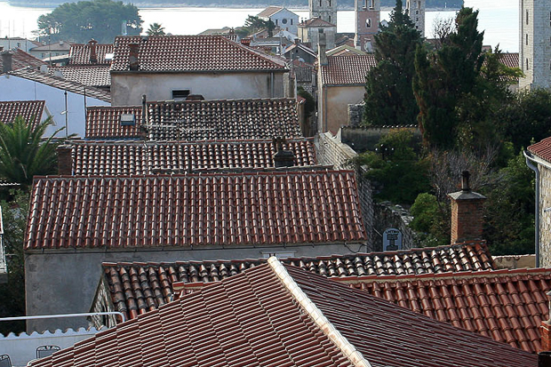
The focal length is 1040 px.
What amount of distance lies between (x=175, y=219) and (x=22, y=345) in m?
6.55

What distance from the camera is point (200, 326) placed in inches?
396

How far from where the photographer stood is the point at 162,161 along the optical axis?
25.8m

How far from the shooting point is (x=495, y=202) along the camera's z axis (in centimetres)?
2959

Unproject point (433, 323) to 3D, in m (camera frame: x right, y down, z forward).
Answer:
(1.64, 1.45, 10.77)

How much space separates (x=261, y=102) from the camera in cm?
3518

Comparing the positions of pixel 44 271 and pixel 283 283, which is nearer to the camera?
pixel 283 283

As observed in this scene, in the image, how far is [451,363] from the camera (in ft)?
28.6

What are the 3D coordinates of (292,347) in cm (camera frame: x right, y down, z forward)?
(14, 133, 843)

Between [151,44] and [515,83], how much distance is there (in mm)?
27408

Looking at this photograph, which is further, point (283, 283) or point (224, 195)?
point (224, 195)

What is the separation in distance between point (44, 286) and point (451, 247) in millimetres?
7576

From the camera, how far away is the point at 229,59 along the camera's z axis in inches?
1729

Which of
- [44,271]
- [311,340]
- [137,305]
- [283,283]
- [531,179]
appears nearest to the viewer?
[311,340]

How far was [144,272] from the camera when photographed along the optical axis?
1602 cm

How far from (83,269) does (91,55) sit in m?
48.2

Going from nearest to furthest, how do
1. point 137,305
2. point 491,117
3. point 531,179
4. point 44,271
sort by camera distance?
1. point 137,305
2. point 44,271
3. point 531,179
4. point 491,117

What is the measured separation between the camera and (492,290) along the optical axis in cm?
1310

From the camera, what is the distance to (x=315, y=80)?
7105cm

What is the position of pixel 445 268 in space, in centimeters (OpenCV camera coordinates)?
(261, 131, 1585)

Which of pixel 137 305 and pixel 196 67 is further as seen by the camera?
pixel 196 67

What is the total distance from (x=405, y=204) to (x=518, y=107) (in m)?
10.1

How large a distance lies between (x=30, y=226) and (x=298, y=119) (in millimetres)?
15367
